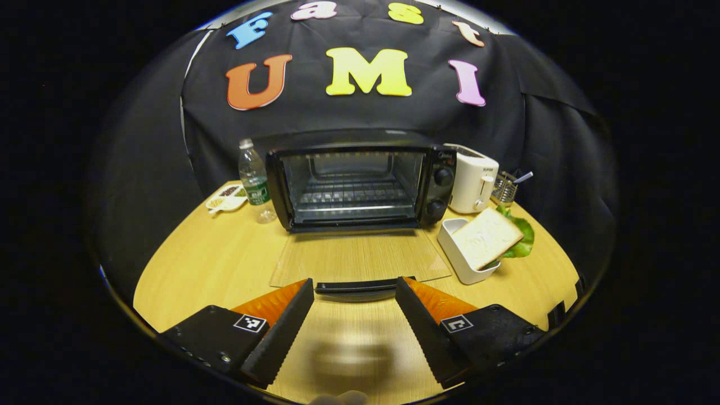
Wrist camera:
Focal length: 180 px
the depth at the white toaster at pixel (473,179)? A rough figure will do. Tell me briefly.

Estimated at 33 cm.

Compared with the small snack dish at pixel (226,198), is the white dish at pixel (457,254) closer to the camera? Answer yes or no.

yes

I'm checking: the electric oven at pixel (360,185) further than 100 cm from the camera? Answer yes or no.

no

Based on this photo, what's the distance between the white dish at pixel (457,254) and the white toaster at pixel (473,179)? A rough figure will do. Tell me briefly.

About 20 cm apart.

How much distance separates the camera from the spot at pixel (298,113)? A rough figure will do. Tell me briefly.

It's roughly 56 cm from the lens.

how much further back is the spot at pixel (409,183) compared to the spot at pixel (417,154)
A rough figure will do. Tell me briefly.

I'd say 7 cm.

